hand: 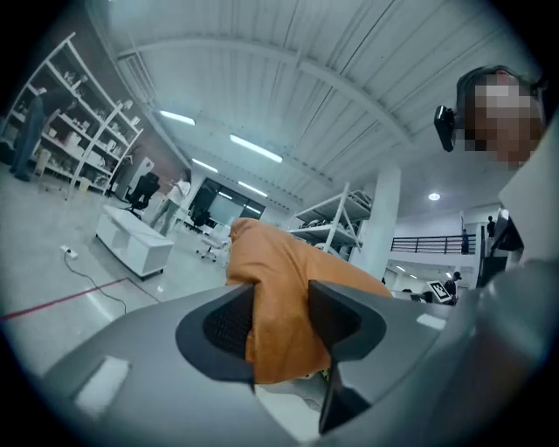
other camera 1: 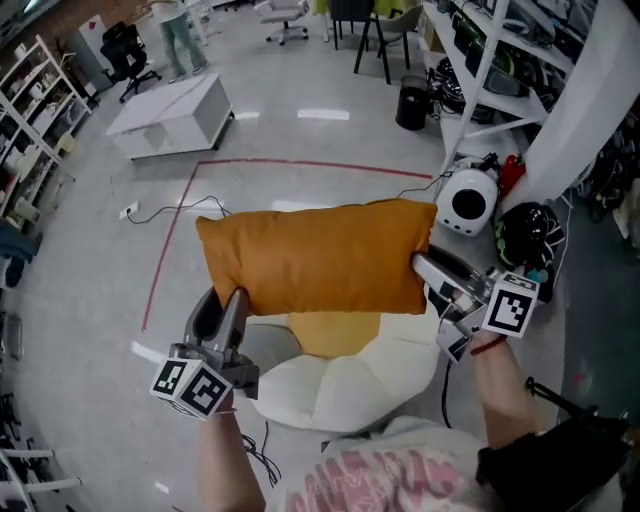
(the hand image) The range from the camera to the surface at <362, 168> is 7.0 feet.
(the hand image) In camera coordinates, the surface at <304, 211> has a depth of 9.0 feet.
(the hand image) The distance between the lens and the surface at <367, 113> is 4.2 feet.
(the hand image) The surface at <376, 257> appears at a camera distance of 3.9 feet.
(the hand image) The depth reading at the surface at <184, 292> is 4.1 feet.
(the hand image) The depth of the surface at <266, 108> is 6.1 feet.
